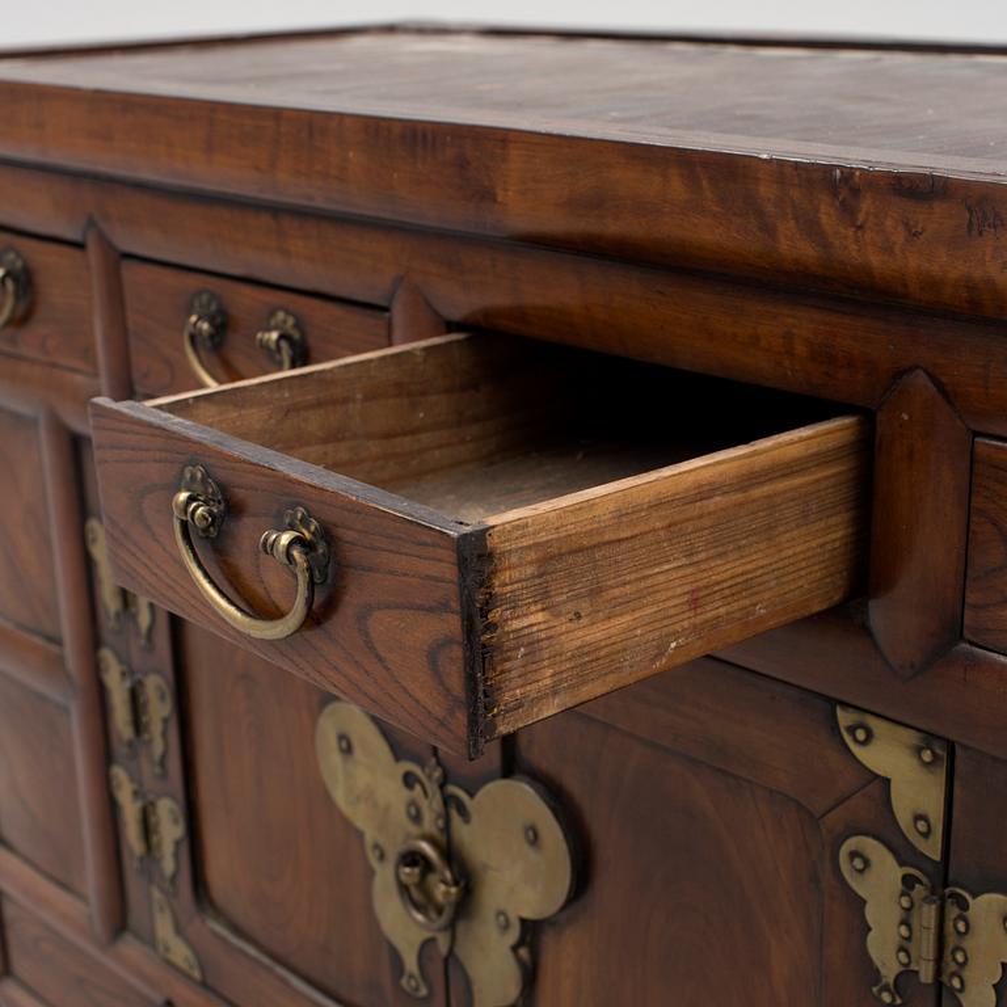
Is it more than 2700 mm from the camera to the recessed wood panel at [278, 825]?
No
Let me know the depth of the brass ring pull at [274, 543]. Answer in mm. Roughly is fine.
855 mm
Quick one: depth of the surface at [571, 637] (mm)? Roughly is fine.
829 mm
